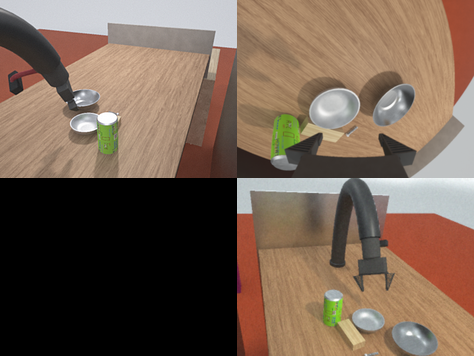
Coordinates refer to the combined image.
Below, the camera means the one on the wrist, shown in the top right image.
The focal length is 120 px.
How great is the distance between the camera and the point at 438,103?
581 millimetres

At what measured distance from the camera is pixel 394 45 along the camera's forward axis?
11.13 inches

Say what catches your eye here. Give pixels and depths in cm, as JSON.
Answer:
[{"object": "can", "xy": [284, 140], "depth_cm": 19.8}, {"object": "block", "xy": [314, 129], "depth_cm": 28.9}, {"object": "bowl", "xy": [334, 107], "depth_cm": 30.7}, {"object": "bolt", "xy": [351, 131], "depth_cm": 37.7}]

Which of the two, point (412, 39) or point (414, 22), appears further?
point (412, 39)

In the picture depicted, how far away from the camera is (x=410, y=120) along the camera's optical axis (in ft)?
1.714

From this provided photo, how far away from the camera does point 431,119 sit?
65.9 centimetres

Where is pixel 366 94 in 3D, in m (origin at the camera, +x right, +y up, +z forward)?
(0.029, -0.014, 0.330)

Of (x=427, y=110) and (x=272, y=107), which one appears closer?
(x=272, y=107)

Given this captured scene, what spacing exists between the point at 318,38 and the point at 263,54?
0.114m

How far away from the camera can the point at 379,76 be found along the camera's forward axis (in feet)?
1.036

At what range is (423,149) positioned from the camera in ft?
3.156

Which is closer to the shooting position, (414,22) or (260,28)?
(260,28)

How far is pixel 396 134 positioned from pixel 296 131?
0.458 metres

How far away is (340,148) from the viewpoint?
423 mm

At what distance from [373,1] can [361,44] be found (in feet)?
0.324

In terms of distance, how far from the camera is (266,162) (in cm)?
41.8

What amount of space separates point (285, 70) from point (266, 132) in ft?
0.649

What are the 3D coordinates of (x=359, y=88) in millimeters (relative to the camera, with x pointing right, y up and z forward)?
(9, 2, 310)
